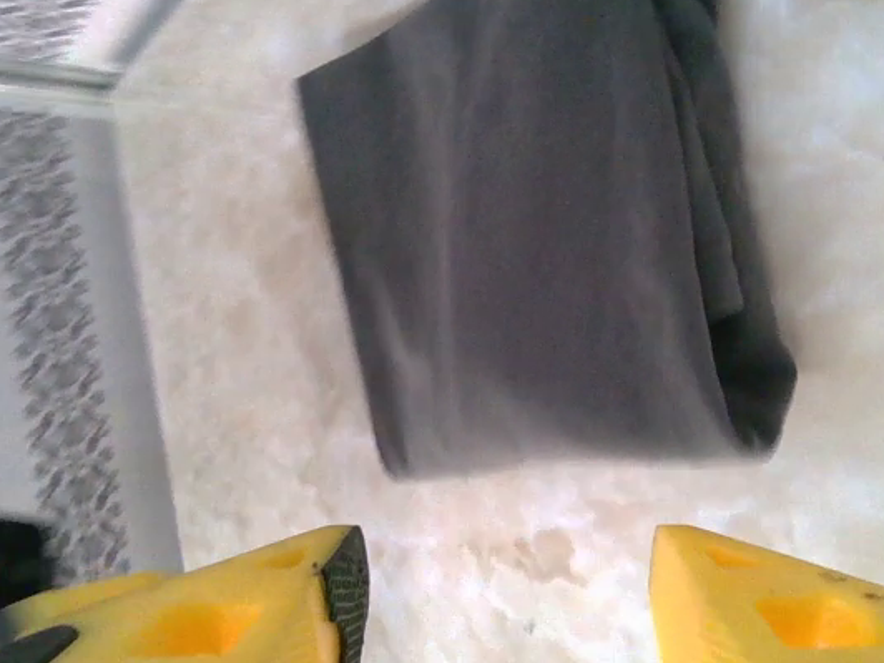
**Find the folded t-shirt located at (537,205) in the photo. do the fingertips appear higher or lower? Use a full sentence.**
In the photo, the fingertips appear lower than the folded t-shirt located at (537,205).

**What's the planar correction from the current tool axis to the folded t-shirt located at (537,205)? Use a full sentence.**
For a straight-on approach to the folded t-shirt, shift the end effector 0.012 metres right and 0.003 metres up.

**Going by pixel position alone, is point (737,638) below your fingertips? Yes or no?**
Yes.

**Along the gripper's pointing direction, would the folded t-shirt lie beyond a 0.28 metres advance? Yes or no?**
no

